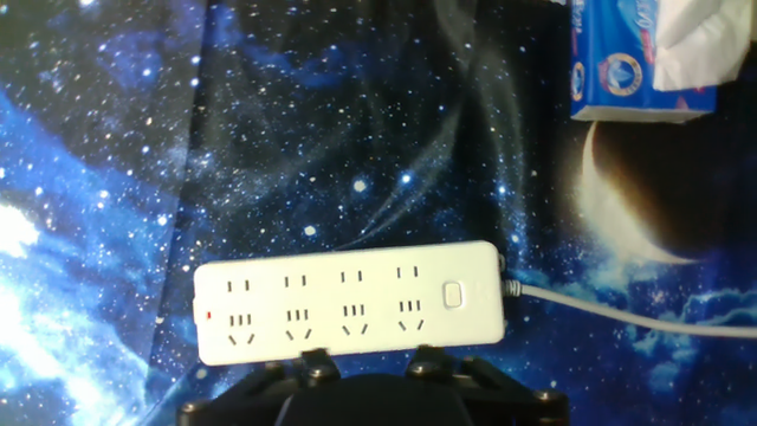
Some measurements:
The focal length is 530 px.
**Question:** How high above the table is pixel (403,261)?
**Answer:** around 0.027 m

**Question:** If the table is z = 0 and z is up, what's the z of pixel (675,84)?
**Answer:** around 0.042 m

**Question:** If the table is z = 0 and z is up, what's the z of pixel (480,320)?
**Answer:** around 0.023 m

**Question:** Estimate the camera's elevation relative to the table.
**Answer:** around 0.426 m

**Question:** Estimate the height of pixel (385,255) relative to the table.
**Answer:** around 0.027 m

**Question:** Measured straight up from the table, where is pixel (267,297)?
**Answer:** around 0.029 m

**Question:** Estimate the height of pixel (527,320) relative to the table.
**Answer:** around 0.000 m

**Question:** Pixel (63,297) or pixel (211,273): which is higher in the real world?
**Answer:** pixel (211,273)

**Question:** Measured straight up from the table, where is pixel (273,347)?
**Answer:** around 0.029 m

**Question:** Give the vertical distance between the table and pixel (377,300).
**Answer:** around 0.027 m

